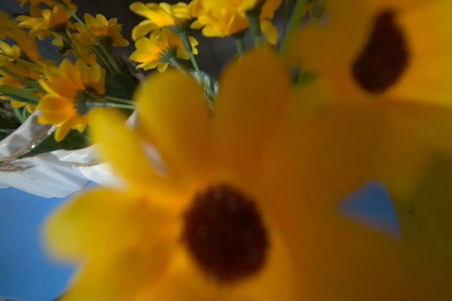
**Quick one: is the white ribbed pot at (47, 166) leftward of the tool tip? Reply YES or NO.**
YES

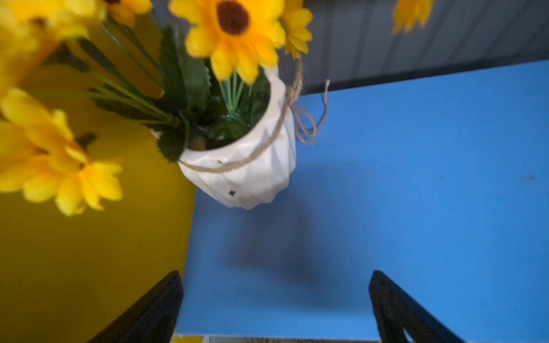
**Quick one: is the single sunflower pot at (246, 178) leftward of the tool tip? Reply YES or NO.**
YES

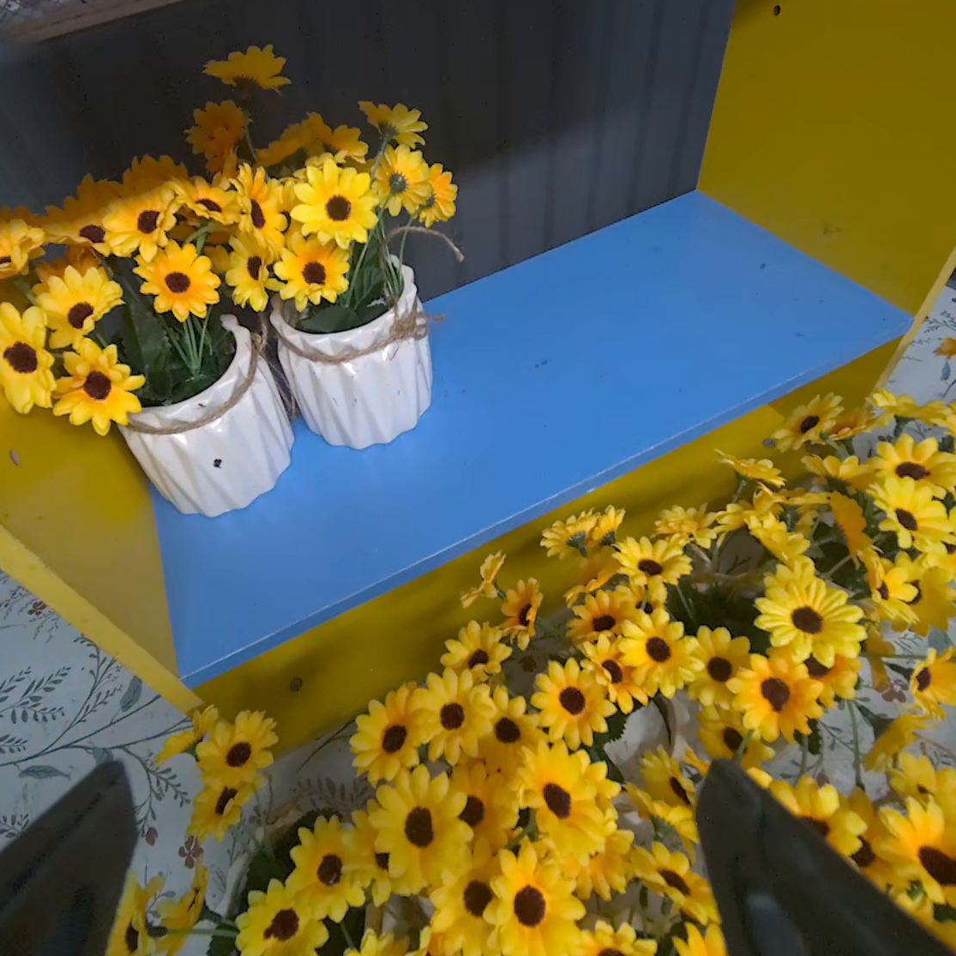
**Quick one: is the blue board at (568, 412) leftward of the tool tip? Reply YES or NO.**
NO

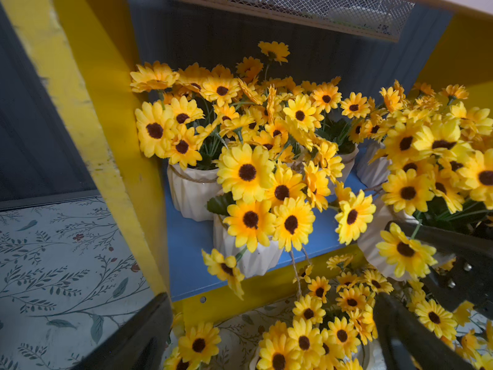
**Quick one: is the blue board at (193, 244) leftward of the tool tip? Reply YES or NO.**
YES

